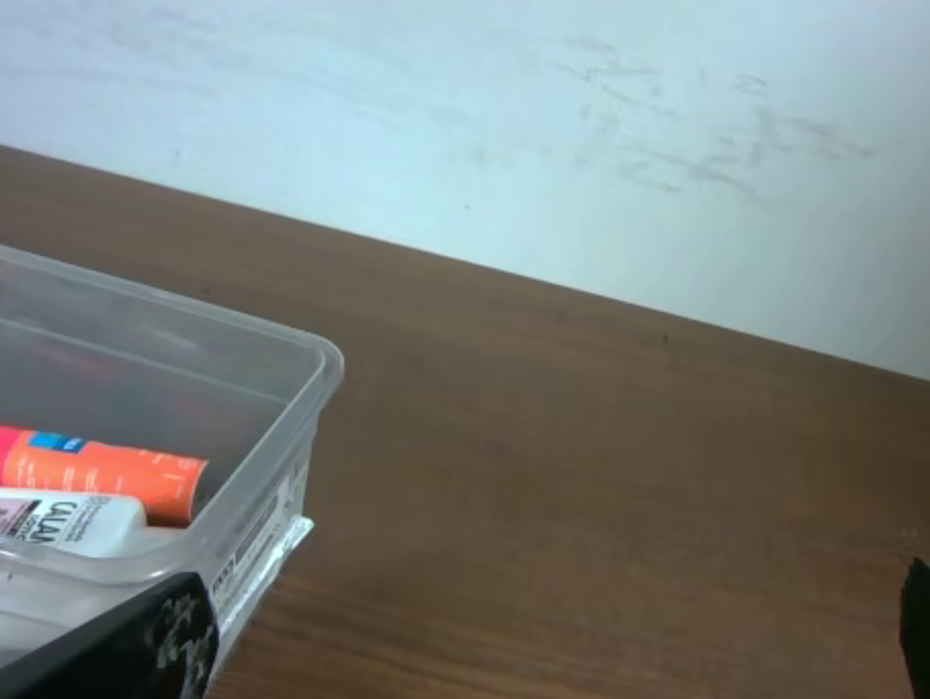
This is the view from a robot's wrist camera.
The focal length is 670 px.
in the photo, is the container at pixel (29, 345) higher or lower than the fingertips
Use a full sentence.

In the photo, the container at pixel (29, 345) appears higher than the fingertips.

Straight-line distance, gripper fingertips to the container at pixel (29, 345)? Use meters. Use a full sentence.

Measured at the fingertips, my distance to the container is 0.290 m.

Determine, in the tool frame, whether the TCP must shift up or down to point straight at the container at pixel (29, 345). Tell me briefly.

It's down in the gripper's frame.

